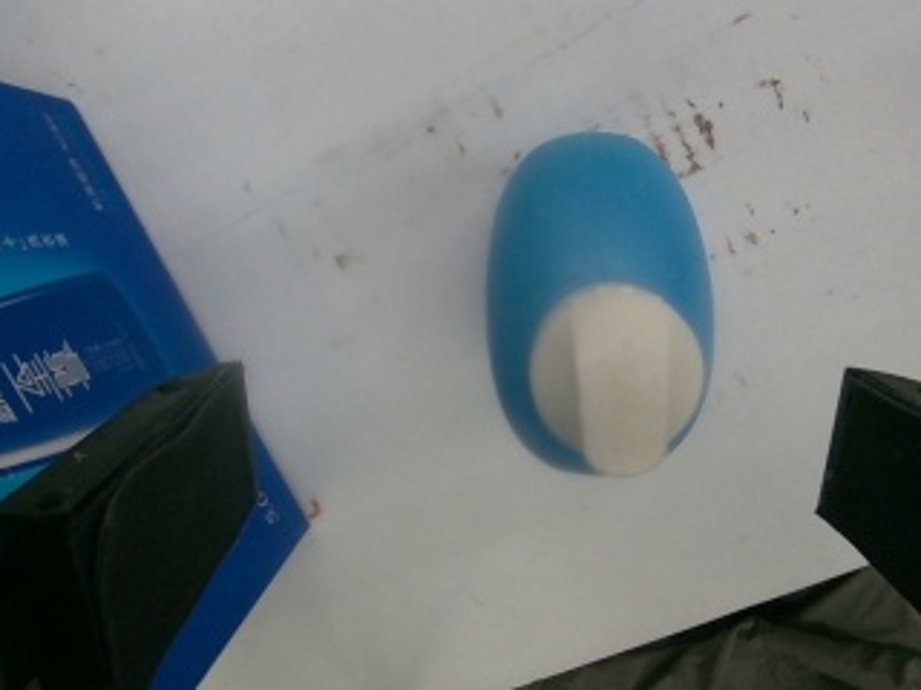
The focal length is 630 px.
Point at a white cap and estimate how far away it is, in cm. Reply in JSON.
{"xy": [617, 360], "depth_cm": 11.1}
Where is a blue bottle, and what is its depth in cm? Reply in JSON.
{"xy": [600, 300], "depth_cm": 11.7}
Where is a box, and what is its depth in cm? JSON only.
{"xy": [30, 323], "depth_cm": 21.9}
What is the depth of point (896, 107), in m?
0.275
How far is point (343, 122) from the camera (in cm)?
29.3
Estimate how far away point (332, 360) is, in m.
0.319
